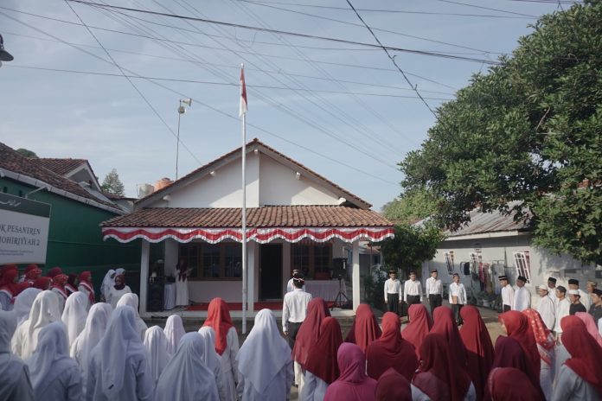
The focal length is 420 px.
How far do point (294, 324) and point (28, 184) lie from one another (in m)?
7.44

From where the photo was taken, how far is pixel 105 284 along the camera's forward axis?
35.5 ft

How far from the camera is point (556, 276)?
11812 mm

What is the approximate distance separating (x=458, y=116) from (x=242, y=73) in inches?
223

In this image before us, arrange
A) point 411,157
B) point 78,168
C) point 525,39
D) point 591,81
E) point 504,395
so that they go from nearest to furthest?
point 504,395, point 591,81, point 525,39, point 411,157, point 78,168

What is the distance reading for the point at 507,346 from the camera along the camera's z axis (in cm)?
372

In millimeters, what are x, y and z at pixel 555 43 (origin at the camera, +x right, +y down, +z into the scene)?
(5436, -3350, 8898)

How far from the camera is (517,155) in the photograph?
31.2 ft

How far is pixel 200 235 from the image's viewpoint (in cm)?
1090

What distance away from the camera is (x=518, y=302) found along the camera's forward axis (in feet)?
29.2

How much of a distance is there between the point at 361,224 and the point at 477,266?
24.5ft

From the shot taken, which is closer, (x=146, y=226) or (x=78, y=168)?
(x=146, y=226)

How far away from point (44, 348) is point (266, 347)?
196 centimetres

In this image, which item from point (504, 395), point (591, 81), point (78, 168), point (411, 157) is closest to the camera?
point (504, 395)

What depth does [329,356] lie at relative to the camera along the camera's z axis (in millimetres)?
4109

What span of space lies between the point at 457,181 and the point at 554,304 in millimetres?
3425

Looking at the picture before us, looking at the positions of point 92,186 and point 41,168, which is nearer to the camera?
point 41,168

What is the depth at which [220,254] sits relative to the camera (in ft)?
43.8

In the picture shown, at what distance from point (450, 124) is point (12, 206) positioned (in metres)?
10.6

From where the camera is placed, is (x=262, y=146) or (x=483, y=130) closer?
(x=483, y=130)

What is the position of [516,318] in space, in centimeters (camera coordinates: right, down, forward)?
(244, 134, 471)

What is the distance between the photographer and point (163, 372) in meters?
3.46

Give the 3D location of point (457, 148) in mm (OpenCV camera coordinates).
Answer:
(3953, -1318, 10500)
